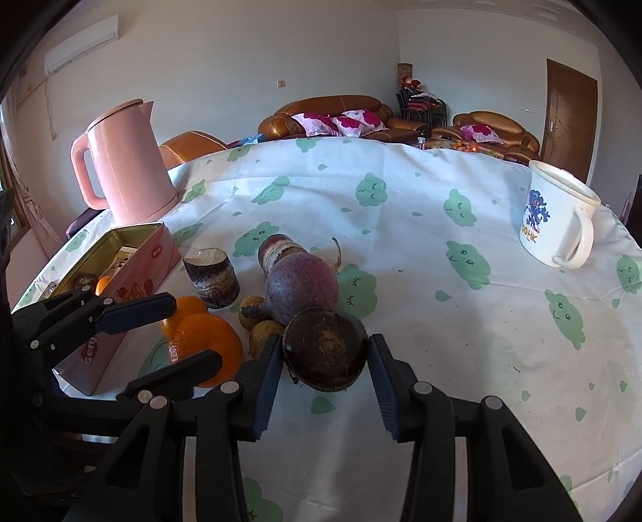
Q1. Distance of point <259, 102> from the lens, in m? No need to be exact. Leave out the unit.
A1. 2.15

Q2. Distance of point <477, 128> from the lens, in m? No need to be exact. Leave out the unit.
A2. 2.28

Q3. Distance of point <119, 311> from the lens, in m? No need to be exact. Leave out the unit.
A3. 0.11

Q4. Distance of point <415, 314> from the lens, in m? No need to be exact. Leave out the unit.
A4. 0.17

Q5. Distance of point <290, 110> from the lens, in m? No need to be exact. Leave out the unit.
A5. 2.21

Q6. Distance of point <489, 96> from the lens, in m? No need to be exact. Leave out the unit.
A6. 2.28

